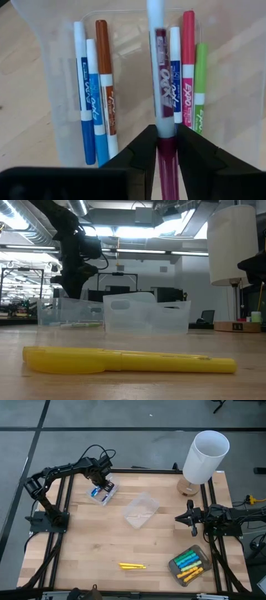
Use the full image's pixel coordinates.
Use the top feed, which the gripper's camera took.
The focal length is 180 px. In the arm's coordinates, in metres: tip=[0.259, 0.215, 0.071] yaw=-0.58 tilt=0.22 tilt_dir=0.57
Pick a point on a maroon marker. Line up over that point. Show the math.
Maroon marker: at (163, 106)
Going straight down, the gripper lands at: (161, 133)
Error right in the image ~ -0.002 m
Error up in the image ~ 0.019 m
Image right, in the arm's axes = (cos(yaw), sin(yaw)) = (cos(-0.58), sin(-0.58)) = (0.836, -0.548)
Image up, in the arm's axes = (-sin(yaw), cos(yaw)) = (0.548, 0.836)
Move = error right * image right + error up * image up = -0.002 * (0.836, -0.548) + 0.019 * (0.548, 0.836) = (0.009, 0.017) m
Goal = tip + move = (0.259, 0.215) + (0.009, 0.017) = (0.268, 0.232) m
Length of the move = sqrt(0.009**2 + 0.017**2) = 0.019 m
Lined up before moving (within 0.02 m)? 0.019 < 0.02, so yes
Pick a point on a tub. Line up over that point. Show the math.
Tub: at (49, 66)
Going straight down, the gripper lands at: (161, 133)
Error right in the image ~ -0.096 m
Error up in the image ~ 0.044 m
Image right, in the arm's axes = (cos(yaw), sin(yaw)) = (cos(-0.58), sin(-0.58)) = (0.836, -0.548)
Image up, in the arm's axes = (-sin(yaw), cos(yaw)) = (0.548, 0.836)
Move = error right * image right + error up * image up = -0.096 * (0.836, -0.548) + 0.044 * (0.548, 0.836) = (-0.056, 0.089) m
Goal = tip + move = (0.259, 0.215) + (-0.056, 0.089) = (0.203, 0.304) m
Length of the move = sqrt((-0.056)**2 + 0.089**2) = 0.105 m
Lined up before moving (within 0.02 m)? 0.105 >= 0.02, so no
